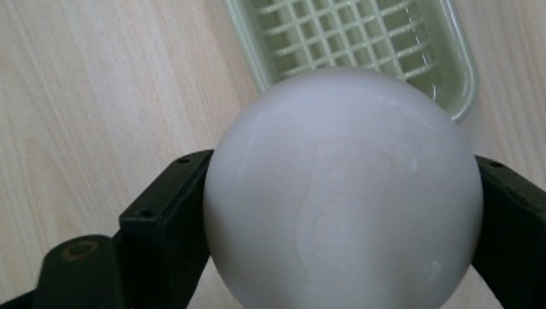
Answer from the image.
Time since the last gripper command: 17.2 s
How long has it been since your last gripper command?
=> It has been 17.2 seconds since my last gripper command.
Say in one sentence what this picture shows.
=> A white ball is between the black fingers of my gripper, with a light green basket on a wood-grain surface behind it.
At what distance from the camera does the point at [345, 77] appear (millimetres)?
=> Around 73 millimetres
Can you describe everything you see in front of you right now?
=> A smooth white ball sits between my two black gripper fingers and fills much of the view. Behind it is a pale green plastic basket with a grid-like bottom, partly hidden by the ball. Below them is a light wood-grain surface.
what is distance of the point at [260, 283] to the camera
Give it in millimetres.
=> Around 76 millimetres
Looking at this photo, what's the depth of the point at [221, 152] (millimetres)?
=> Around 77 millimetres
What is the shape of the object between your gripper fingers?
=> Round, like a ball
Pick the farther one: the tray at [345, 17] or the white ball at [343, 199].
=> The tray
